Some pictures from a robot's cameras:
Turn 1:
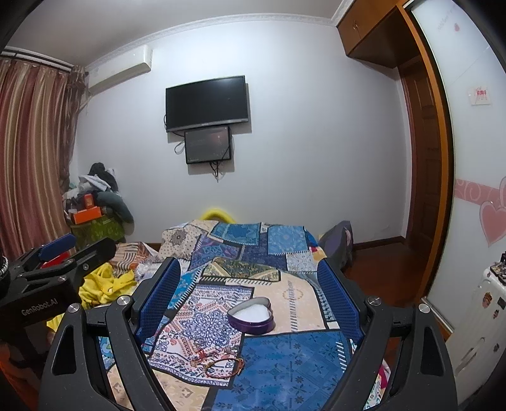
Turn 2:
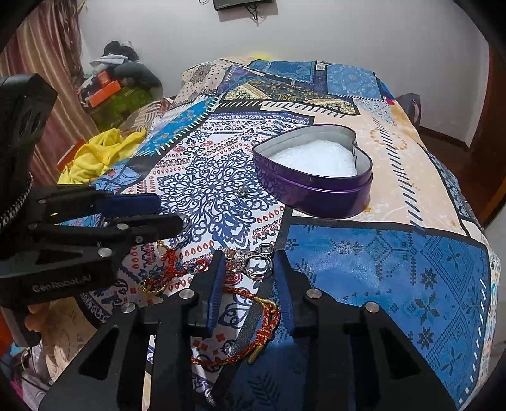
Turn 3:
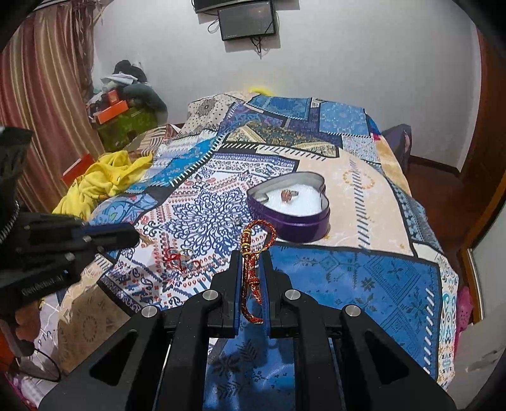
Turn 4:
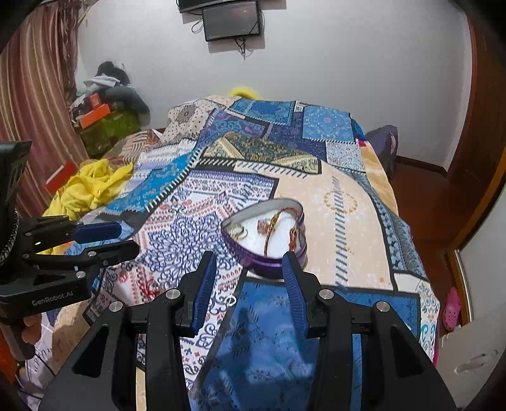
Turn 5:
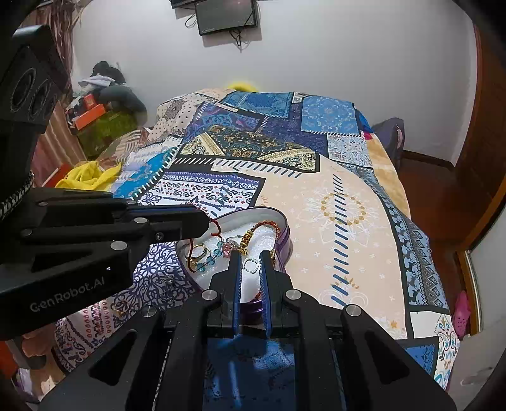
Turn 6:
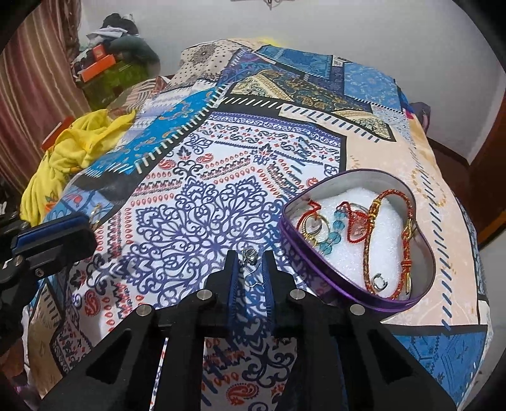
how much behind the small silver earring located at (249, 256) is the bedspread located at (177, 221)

0.02 metres

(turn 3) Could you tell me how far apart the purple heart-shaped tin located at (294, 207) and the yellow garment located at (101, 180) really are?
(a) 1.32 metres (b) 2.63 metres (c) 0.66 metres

c

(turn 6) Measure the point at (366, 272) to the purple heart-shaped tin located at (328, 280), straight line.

0.03 metres

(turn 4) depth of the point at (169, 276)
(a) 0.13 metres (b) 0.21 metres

b

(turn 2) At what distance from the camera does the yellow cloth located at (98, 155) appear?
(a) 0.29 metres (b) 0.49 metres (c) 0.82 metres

b

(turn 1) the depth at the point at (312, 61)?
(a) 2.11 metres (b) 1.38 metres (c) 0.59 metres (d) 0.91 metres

b

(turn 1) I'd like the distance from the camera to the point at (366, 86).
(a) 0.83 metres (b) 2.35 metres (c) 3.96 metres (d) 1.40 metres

d

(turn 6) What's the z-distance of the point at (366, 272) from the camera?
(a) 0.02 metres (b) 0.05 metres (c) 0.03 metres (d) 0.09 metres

d

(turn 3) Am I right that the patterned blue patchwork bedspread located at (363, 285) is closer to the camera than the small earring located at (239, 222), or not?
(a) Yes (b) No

a

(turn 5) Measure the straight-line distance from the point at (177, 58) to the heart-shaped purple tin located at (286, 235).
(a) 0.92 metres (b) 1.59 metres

b

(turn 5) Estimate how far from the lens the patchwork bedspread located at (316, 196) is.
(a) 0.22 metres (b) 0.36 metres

a

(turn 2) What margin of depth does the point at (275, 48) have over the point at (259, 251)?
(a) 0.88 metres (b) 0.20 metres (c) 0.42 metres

a

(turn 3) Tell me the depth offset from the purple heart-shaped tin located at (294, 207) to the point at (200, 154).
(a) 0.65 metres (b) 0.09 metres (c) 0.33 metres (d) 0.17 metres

d

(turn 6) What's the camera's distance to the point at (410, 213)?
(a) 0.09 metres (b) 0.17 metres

a

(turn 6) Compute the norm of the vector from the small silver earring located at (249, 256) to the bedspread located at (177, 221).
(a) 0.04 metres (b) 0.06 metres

b

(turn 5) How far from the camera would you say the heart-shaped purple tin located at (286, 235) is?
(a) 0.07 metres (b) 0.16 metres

b

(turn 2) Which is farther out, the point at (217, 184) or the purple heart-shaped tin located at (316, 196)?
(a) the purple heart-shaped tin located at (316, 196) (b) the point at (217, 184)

b

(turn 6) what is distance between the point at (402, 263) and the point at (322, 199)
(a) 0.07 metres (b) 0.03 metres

a

